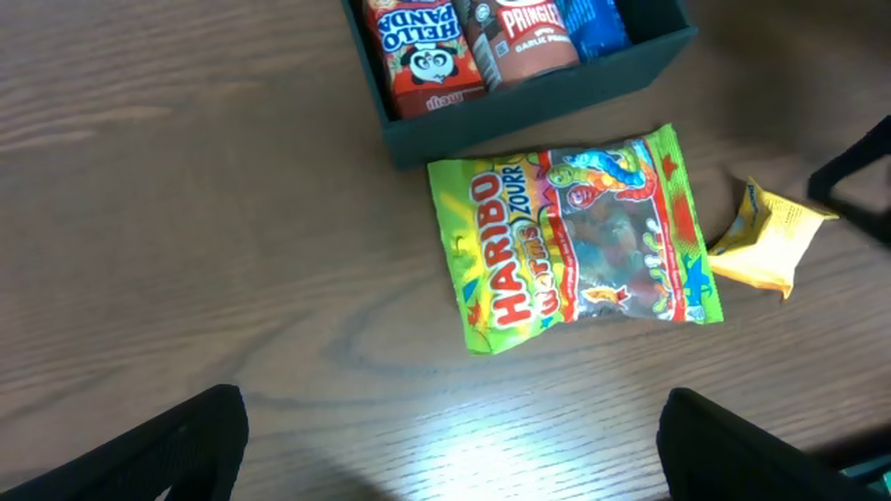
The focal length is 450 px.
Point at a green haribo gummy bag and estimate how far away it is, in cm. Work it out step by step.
Pixel: (578, 237)
Endpoints: (448, 261), (698, 222)
Size in pixels = √((698 − 448)² + (261 − 222)²) = 253 px
Real size ≈ 17.6 cm
Distance from the camera = focal length × real size ÷ size in pixels = 450 × 17.6 ÷ 253 = 31.3 cm
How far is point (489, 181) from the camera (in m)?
0.32
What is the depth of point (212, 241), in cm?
33.7
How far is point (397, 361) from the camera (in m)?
0.33
